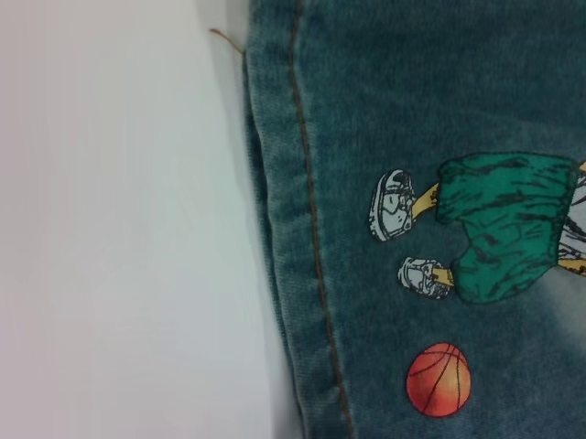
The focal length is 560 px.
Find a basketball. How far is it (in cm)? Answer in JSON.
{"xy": [439, 379], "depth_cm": 20.4}
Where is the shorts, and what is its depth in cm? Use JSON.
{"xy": [307, 230], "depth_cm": 18.4}
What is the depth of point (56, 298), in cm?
16.3
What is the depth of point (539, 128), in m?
0.215
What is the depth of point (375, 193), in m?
0.193
